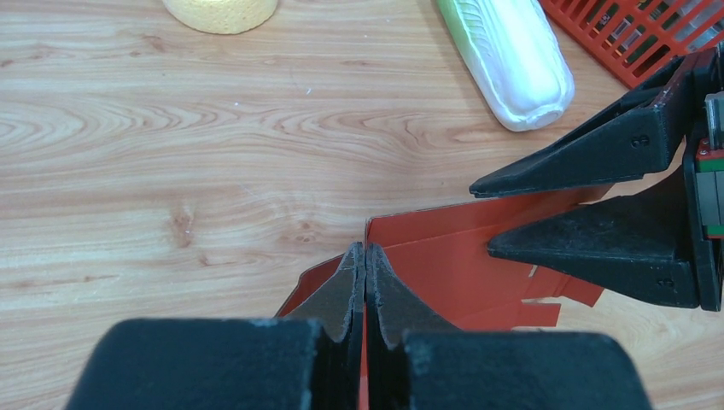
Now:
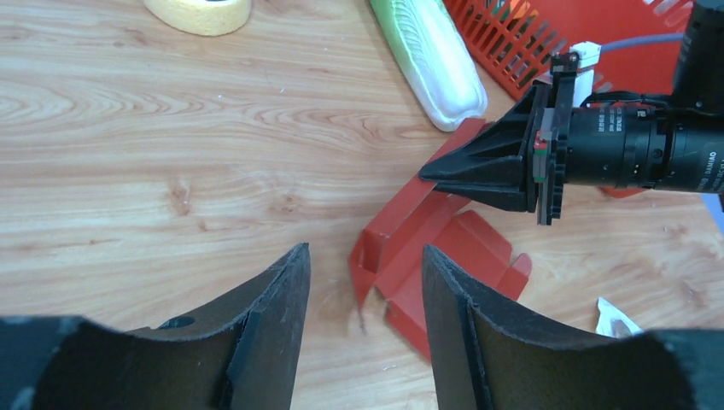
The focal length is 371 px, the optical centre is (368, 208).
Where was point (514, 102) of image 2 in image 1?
[623, 86]
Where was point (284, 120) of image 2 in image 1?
[308, 127]
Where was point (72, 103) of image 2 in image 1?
[83, 123]
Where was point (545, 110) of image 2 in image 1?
moved
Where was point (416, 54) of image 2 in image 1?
[476, 33]
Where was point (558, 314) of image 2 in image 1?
[673, 388]
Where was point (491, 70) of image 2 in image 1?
[585, 42]
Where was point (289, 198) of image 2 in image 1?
[305, 225]
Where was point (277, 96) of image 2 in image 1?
[302, 99]
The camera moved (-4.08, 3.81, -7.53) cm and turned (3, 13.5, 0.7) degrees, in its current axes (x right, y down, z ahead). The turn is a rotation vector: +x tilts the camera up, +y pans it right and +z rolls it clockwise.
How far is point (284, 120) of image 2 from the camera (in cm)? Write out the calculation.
Same point in image 1: (308, 127)
Lens distortion: small
Without the rotation = (308, 127) rotated by (-3, -13.5, -0.7) degrees = (213, 144)
Shift in x = 213 − 284 = -71 px
Pixels from centre = 213 − 368 = -155 px
Depth = (focal length × move right − pixels from centre × move ahead) ÷ shift = (371 × (-4.08) − (-155) × (-7.53)) ÷ (-71) = (-1513.68 − 1167.15) ÷ (-71) = -2680.83 ÷ (-71) = 37.8 cm
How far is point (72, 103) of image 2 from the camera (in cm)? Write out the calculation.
Same point in image 1: (83, 123)
Lens distortion: small
Without the rotation = (83, 123) rotated by (-3, -13.5, -0.7) degrees = (-87, 129)
Shift in x = -87 − 72 = -159 px
Pixels from centre = -87 − 368 = -455 px
Depth = (focal length × move right − pixels from centre × move ahead) ÷ shift = (371 × (-4.08) − (-455) × (-7.53)) ÷ (-159) = (-1513.68 − 3426.15) ÷ (-159) = -4939.83 ÷ (-159) = 31.1 cm
